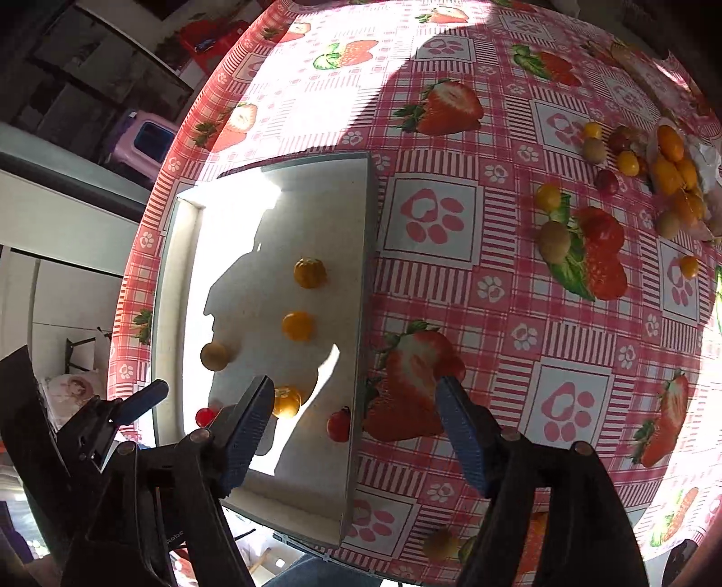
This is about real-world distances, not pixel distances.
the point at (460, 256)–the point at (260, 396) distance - 154 mm
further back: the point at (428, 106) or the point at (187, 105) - the point at (187, 105)
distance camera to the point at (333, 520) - 179 mm
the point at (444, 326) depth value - 179 mm
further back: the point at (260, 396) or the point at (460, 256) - the point at (460, 256)
